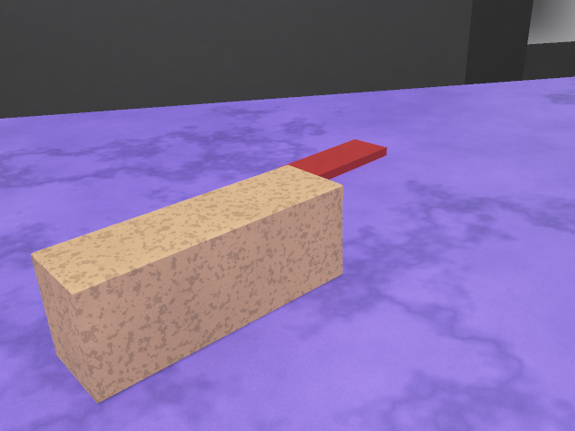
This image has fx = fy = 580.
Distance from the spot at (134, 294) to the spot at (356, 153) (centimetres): 21 cm
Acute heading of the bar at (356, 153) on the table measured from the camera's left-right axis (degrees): 44°
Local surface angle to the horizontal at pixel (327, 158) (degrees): 0°
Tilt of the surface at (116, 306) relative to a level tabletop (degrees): 90°
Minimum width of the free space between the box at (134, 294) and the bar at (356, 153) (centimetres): 7 cm
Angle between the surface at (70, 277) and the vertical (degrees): 90°
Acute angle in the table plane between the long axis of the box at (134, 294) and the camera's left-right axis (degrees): 41°
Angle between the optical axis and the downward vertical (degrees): 65°
